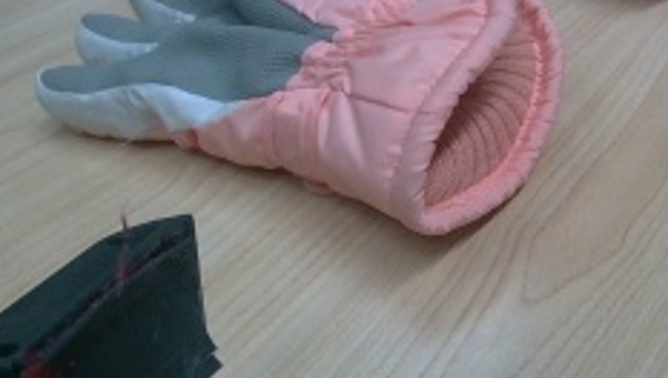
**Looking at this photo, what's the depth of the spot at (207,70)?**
about 0.222 meters

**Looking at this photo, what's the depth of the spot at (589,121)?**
about 0.208 meters

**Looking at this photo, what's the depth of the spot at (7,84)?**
about 0.313 meters

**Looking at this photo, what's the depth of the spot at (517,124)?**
about 0.182 meters

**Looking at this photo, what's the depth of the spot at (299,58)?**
about 0.201 meters

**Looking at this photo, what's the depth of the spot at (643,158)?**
about 0.186 meters

